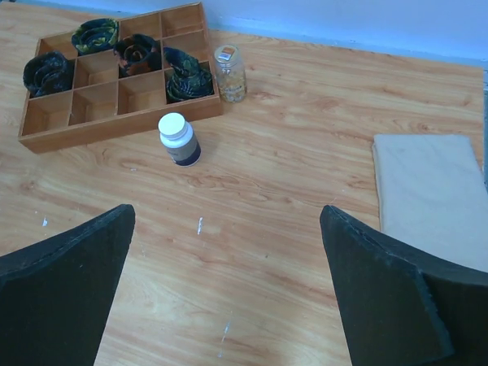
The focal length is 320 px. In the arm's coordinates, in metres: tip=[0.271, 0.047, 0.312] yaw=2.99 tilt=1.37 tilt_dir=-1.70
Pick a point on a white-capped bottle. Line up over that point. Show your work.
White-capped bottle: pixel (178, 137)
Spot straight below the gripper: (258, 297)
Gap right in the image ~ -0.105 m
Gap up in the image ~ 0.206 m
Image right, in the arm's axes = (cos(yaw), sin(yaw)) = (cos(2.99), sin(2.99)) = (-0.989, 0.151)
Image up, in the arm's axes = (-sin(yaw), cos(yaw)) = (-0.151, -0.989)
Move = gap right * image right + gap up * image up = -0.105 * (-0.989, 0.151) + 0.206 * (-0.151, -0.989) = (0.073, -0.220) m
Target = tip + move = (0.271, 0.047) + (0.073, -0.220) = (0.344, -0.173) m
Distance to move = sqrt(0.073**2 + (-0.220)**2) = 0.232 m
Already lined up (within 0.02 m)? 0.232 >= 0.02, so no
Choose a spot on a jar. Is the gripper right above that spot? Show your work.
Jar: pixel (230, 72)
Spot straight below the gripper: (258, 297)
Gap right in the image ~ -0.033 m
Gap up in the image ~ 0.331 m
Image right, in the arm's axes = (cos(yaw), sin(yaw)) = (cos(2.99), sin(2.99)) = (-0.989, 0.151)
Image up, in the arm's axes = (-sin(yaw), cos(yaw)) = (-0.151, -0.989)
Move = gap right * image right + gap up * image up = -0.033 * (-0.989, 0.151) + 0.331 * (-0.151, -0.989) = (-0.017, -0.332) m
Target = tip + move = (0.271, 0.047) + (-0.017, -0.332) = (0.254, -0.285) m
Distance to move = sqrt((-0.017)**2 + (-0.332)**2) = 0.332 m
Lined up (within 0.02 m)? 0.332 >= 0.02, so no
